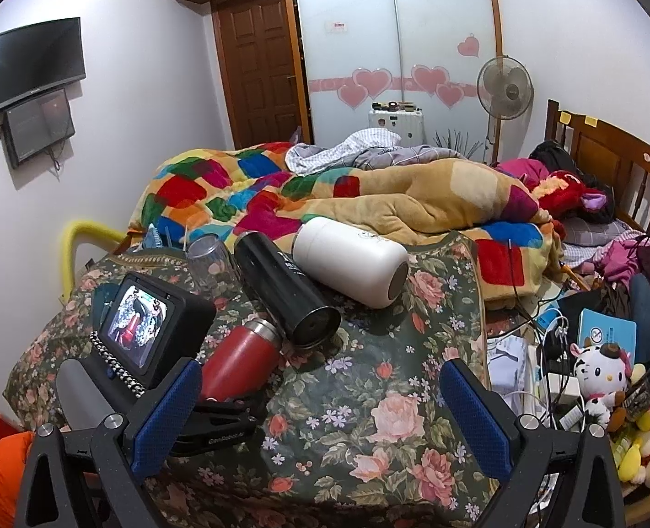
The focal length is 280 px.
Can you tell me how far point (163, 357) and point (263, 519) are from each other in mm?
281

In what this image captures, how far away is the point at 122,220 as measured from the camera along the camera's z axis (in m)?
1.441

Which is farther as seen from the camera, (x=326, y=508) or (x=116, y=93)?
(x=116, y=93)

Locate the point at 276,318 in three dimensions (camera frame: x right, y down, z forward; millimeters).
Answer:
(-54, 60, 308)

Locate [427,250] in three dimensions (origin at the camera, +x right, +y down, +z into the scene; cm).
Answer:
(19.5, -2.7, 51.3)

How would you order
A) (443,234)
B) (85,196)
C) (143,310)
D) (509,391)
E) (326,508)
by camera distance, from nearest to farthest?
(143,310) < (326,508) < (509,391) < (443,234) < (85,196)

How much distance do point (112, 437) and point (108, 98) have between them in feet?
6.574

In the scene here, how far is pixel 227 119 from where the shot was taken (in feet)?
8.653

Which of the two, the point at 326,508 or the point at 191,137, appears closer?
the point at 326,508

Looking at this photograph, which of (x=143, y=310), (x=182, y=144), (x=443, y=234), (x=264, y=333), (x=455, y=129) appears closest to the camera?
(x=143, y=310)

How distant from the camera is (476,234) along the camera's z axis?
572 mm

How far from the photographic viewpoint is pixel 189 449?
0.451 feet

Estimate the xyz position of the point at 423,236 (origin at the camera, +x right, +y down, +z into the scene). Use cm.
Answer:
(22.6, -6.5, 62.2)

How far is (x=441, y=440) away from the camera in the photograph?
221mm

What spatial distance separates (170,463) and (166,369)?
0.183 m

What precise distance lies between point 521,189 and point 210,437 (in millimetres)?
798

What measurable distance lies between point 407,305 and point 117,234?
1.646 metres

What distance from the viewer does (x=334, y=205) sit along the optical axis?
753 millimetres

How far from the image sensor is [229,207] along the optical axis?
0.877 metres

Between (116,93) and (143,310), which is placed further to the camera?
(116,93)

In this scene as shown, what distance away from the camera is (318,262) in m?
0.346

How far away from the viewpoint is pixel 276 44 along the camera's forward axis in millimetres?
2100

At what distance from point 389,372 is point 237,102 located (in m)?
3.037
